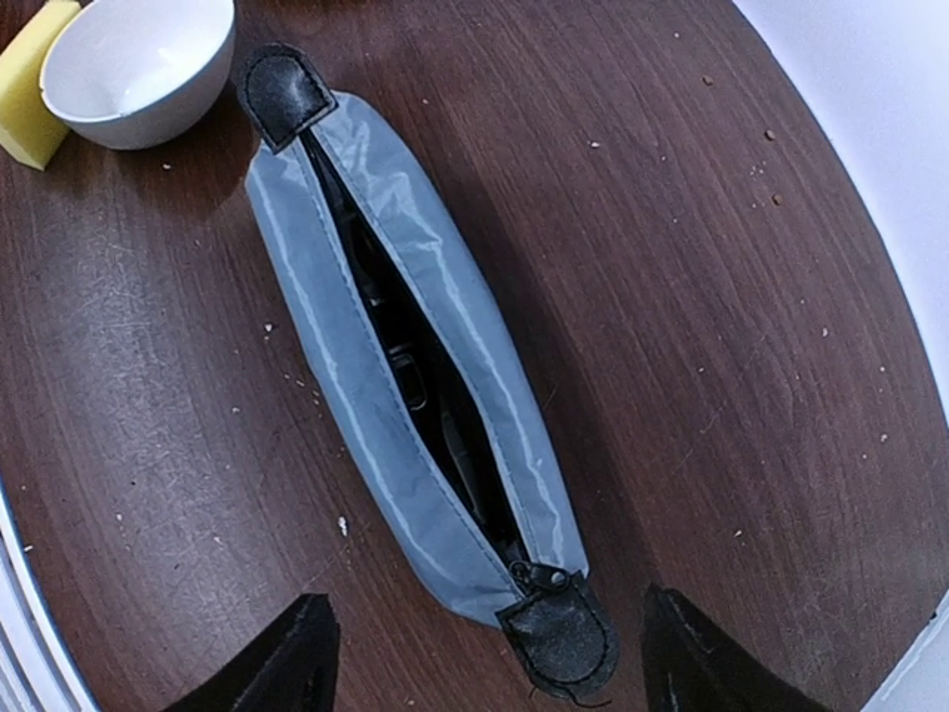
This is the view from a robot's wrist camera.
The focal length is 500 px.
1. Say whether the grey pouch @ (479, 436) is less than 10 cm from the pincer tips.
Yes
